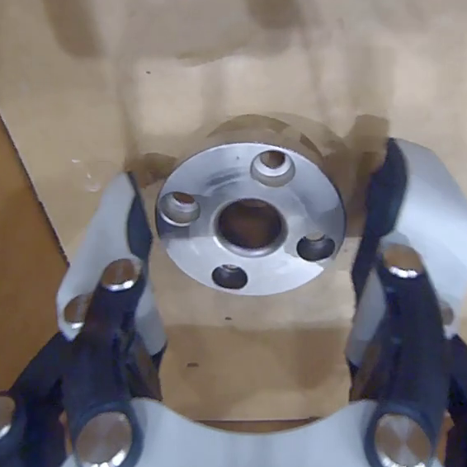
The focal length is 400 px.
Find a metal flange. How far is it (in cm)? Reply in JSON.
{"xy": [250, 216], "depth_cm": 12.0}
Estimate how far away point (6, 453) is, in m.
0.07
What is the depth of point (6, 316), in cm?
12.5
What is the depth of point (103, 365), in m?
0.07
